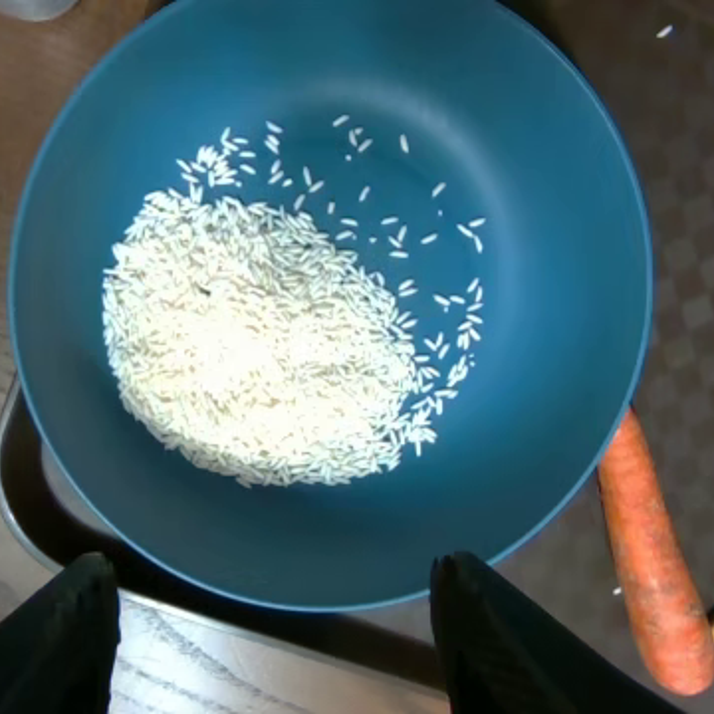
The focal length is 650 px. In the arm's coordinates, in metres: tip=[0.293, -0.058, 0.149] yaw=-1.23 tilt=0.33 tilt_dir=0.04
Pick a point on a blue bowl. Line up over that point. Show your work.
Blue bowl: at (441, 72)
Spot straight below the gripper: (232, 395)
Offset right in the image: about 0.069 m
Offset up in the image: about 0.113 m
Image right, in the arm's axes = (cos(yaw), sin(yaw)) = (cos(-1.23), sin(-1.23)) = (0.334, -0.942)
Image up, in the arm's axes = (-sin(yaw), cos(yaw)) = (0.942, 0.334)
Move = offset right * image right + offset up * image up = 0.069 * (0.334, -0.942) + 0.113 * (0.942, 0.334) = (0.129, -0.027) m
Target = tip + move = (0.293, -0.058) + (0.129, -0.027) = (0.422, -0.085) m
Distance to move = sqrt(0.129^2 + (-0.027)^2) = 0.132 m
Lined up to begin with (within 0.02 m)? 0.132 >= 0.02, so no
